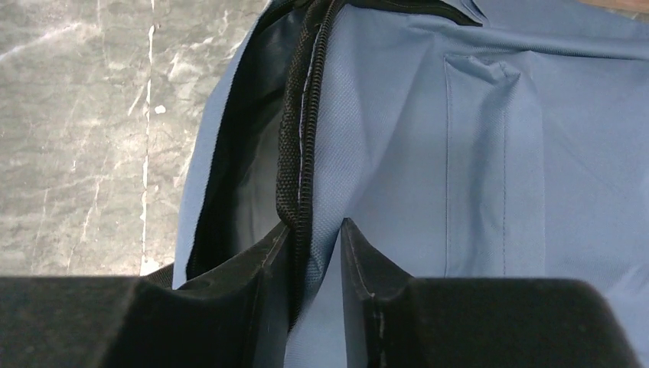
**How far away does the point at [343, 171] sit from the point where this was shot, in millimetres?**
152

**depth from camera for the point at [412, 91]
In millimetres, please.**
232

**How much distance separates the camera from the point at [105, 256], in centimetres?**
25.5

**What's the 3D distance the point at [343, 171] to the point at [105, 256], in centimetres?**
21.7

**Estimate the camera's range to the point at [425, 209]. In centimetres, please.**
23.4

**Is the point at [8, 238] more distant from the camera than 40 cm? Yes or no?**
No.

